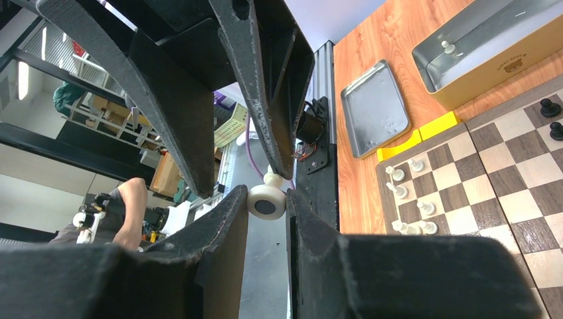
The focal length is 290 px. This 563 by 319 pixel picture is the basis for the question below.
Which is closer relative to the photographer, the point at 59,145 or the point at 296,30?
the point at 296,30

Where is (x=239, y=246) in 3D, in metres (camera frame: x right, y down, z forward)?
(-0.016, 0.036, 0.117)

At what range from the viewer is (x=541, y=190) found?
0.930ft

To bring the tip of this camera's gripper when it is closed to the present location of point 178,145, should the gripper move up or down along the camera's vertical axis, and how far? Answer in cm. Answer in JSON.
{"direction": "up", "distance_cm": 2.4}

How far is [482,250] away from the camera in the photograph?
0.108 feet

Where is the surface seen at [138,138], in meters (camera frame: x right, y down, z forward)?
(-2.229, -0.307, 4.513)

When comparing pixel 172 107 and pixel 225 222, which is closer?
pixel 225 222

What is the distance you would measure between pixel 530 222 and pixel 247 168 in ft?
2.37

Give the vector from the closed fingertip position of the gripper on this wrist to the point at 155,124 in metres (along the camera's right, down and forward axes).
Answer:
(-0.060, -0.036, 0.003)

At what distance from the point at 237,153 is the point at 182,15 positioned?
0.90 metres

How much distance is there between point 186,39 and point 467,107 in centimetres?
40.7

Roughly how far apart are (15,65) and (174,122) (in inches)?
171.85

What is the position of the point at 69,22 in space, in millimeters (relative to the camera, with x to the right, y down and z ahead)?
(-97, -63, 131)

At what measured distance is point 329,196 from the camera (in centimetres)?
56.6

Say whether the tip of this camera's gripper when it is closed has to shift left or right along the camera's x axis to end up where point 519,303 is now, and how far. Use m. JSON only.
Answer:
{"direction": "right", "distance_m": 0.031}

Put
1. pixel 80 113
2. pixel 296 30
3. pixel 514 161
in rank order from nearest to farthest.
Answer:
1. pixel 296 30
2. pixel 514 161
3. pixel 80 113

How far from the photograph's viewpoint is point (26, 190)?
3187 mm

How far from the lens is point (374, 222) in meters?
0.46

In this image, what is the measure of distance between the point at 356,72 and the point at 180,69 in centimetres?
55.6

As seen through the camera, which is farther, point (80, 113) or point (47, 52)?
point (80, 113)

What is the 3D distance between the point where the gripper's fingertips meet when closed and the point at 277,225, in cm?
53.4

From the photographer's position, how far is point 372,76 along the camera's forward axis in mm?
600

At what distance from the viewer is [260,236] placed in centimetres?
70.4

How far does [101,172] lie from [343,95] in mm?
3980

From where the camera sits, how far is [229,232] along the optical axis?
0.302 feet

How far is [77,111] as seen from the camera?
12.220ft

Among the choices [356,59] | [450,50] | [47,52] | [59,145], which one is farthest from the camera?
[59,145]
